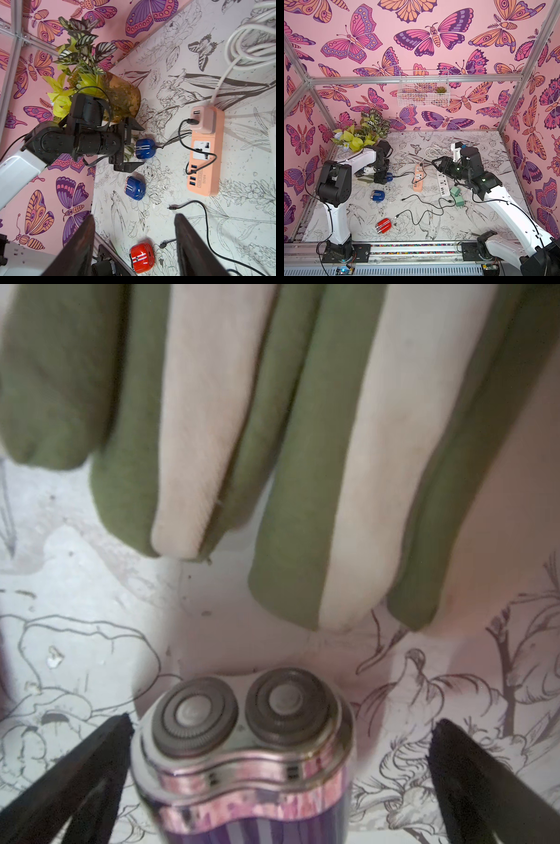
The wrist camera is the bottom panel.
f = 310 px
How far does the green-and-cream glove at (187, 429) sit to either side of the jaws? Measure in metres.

0.017 metres left

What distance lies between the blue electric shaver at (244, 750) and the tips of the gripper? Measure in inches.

1.2 inches

